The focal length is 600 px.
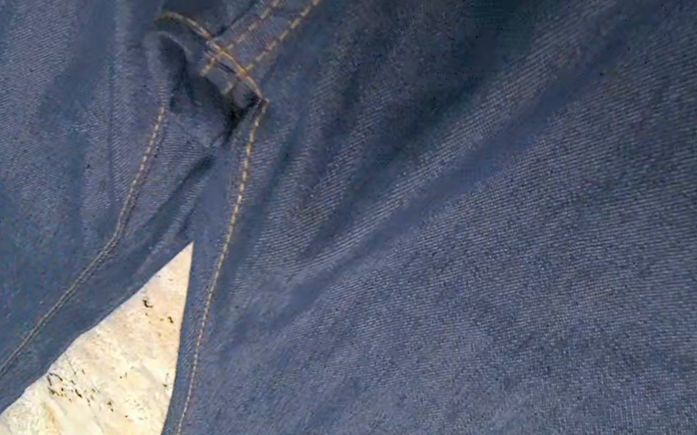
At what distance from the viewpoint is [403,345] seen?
0.636ft

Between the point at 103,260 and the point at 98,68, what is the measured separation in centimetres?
8.1

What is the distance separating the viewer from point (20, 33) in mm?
259

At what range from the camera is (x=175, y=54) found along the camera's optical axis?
0.580 feet

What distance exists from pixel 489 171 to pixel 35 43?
0.191 metres

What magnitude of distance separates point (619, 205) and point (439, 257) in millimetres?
55

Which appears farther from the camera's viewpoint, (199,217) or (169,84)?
(199,217)

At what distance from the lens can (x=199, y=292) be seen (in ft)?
0.820

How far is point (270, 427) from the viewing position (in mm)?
255

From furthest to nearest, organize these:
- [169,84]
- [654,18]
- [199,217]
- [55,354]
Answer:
[55,354]
[199,217]
[169,84]
[654,18]

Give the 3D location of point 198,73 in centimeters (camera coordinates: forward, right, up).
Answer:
(17.7, -3.9, 3.8)

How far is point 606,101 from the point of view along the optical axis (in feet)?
0.427

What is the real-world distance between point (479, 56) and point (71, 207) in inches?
8.18

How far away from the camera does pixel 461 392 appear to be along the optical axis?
18.7 centimetres

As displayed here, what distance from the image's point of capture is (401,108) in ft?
0.500

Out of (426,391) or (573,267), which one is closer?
(573,267)

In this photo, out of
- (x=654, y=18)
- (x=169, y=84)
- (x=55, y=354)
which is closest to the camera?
(x=654, y=18)

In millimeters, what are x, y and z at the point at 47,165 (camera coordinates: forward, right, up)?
(281, -121, 21)

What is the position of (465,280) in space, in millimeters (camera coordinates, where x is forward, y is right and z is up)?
(171, 35, -17)

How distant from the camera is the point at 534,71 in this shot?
13.4 cm

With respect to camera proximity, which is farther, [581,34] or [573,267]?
[573,267]

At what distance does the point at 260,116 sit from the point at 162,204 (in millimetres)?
81

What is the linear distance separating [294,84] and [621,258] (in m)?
0.096
